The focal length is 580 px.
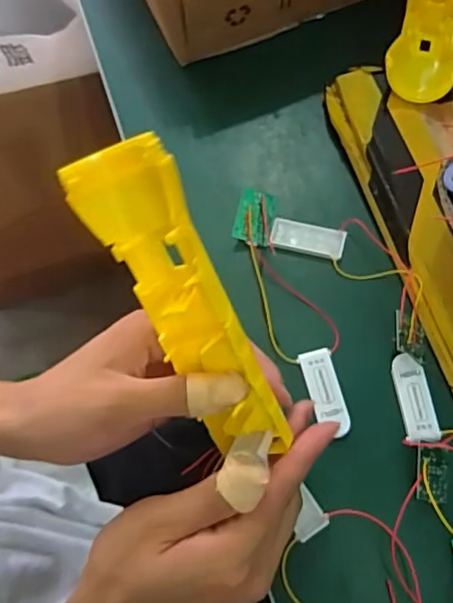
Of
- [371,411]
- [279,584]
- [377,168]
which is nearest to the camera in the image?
[279,584]

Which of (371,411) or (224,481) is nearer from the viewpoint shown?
(224,481)

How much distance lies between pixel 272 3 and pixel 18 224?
53.8 centimetres

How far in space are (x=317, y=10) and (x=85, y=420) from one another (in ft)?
1.216

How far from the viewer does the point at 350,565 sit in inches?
12.82

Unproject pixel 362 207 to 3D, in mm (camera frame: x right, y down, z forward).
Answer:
(100, -67, 416)

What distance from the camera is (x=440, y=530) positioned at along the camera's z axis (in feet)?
1.062

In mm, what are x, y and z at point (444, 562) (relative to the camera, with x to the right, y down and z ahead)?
(127, 153, 316)

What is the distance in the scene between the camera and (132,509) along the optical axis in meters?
0.284

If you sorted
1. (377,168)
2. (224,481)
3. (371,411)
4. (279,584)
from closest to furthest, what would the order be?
1. (224,481)
2. (279,584)
3. (371,411)
4. (377,168)

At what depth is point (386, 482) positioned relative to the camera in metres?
0.335

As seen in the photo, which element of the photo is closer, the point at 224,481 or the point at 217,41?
the point at 224,481

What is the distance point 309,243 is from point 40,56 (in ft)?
1.534

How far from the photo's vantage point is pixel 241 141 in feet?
1.461

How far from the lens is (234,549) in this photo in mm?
258

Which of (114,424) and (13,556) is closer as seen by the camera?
(114,424)

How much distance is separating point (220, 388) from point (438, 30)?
33.9 centimetres

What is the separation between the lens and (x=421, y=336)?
36.5 cm

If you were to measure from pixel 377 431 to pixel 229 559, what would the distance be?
13.8 cm

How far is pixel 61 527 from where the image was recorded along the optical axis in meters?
0.464

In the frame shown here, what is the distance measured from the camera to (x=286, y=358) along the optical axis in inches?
14.80

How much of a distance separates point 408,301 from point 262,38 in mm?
245

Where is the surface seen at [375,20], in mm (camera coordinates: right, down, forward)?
(122, -227, 474)
